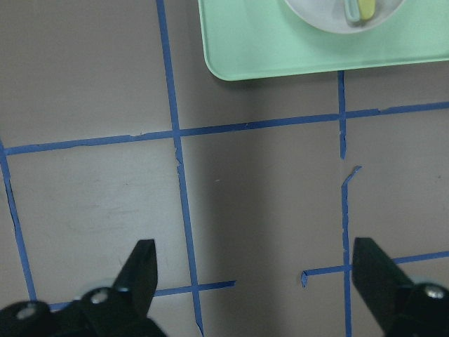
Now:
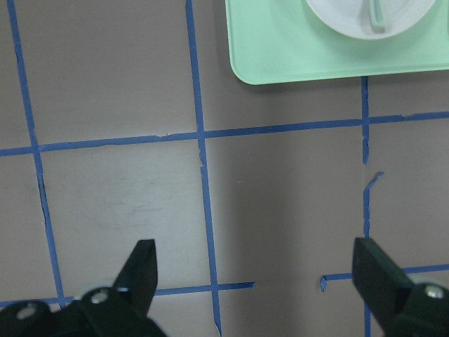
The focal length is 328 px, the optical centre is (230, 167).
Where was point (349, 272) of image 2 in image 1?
[329, 266]
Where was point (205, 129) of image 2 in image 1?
[180, 127]
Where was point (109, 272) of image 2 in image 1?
[85, 278]
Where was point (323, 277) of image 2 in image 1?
[303, 273]
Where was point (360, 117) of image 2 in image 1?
[337, 112]
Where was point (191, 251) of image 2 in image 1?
[170, 253]
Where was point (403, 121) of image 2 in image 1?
[380, 115]
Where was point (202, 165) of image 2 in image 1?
[178, 164]
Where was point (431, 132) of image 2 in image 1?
[407, 126]
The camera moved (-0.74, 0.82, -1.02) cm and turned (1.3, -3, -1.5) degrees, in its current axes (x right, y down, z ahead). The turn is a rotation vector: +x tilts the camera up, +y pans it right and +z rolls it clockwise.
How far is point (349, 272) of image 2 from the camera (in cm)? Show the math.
Same point in image 1: (329, 266)
Lens distortion: small
Corrected for the turn = (329, 266) rotated by (-1.3, 3, 1.5) degrees = (346, 279)
Shift in y = 279 - 272 = 7 px, too small to triangulate
Depth ~ 50.8 cm
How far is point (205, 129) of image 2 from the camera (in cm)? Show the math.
Same point in image 1: (180, 127)
Lens distortion: small
Corrected for the turn = (180, 127) rotated by (-1.3, 3, 1.5) degrees = (199, 134)
Shift in x = 199 - 205 = -6 px, too small to triangulate
Depth ~ 46.6 cm
